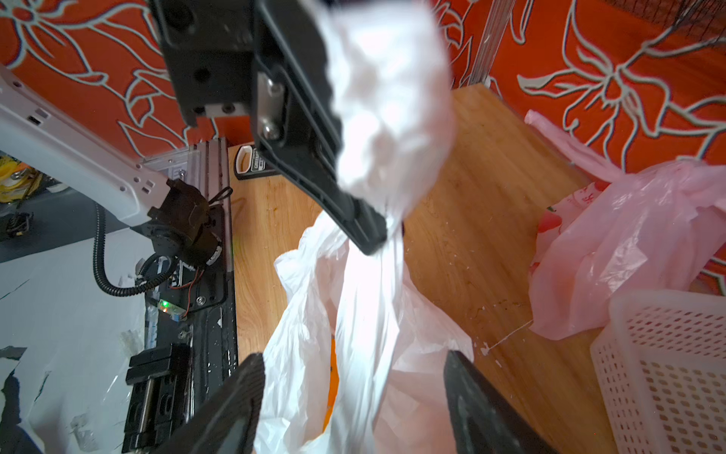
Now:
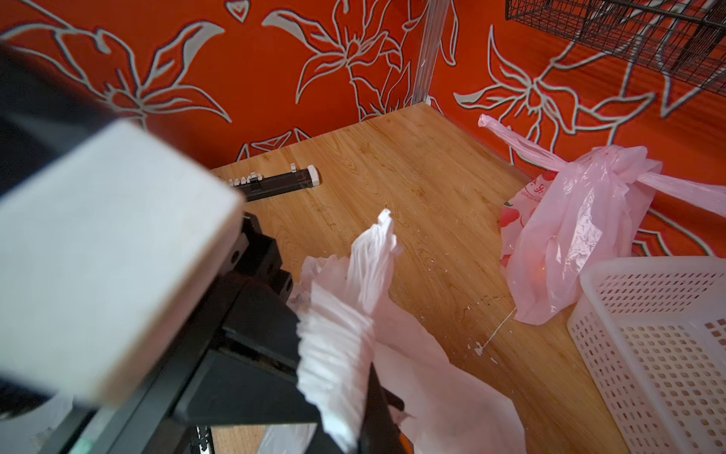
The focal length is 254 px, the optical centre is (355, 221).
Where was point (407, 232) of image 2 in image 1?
[435, 222]
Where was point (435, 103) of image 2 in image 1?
[495, 85]
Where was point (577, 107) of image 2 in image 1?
[667, 104]
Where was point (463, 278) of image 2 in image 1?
[484, 278]
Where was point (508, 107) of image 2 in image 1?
[578, 97]
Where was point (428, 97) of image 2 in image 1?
[488, 77]
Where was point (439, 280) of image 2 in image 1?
[458, 276]
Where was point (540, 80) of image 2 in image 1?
[625, 67]
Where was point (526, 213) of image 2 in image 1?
[567, 223]
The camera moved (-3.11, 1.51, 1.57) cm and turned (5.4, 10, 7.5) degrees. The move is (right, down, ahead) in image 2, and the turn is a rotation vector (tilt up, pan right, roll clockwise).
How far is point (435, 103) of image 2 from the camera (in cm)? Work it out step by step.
Match in image 1: (495, 85)
Lens distortion: small, but non-square pixels can throw off triangulation
Depth by eye ~ 79.3 cm
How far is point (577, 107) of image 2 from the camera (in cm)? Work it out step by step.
Match in image 1: (667, 104)
Lens distortion: small, but non-square pixels can throw off triangulation
Depth by eye ~ 48.9 cm
